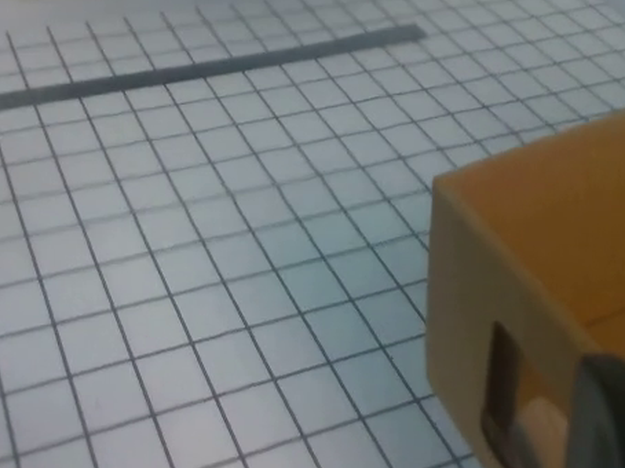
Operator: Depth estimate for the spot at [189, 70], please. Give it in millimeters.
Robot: 816 millimetres, roughly.
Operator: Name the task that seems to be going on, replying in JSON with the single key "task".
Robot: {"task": "handling a cardboard box on a gridded surface"}
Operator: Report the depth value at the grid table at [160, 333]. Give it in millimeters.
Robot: The depth is 554 millimetres.
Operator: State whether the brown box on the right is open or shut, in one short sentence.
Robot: The box appears to be open at the top.
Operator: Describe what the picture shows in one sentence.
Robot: A brown cardboard box with a cutout in its side sits at the right on a white surface marked with a dark grid, with a long grey strip running across the far part of the surface.
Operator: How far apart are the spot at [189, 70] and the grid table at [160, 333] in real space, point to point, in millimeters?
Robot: I'd say 346 millimetres.
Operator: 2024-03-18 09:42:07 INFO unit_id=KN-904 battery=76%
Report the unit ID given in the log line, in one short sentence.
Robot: The unit ID is KN-904.
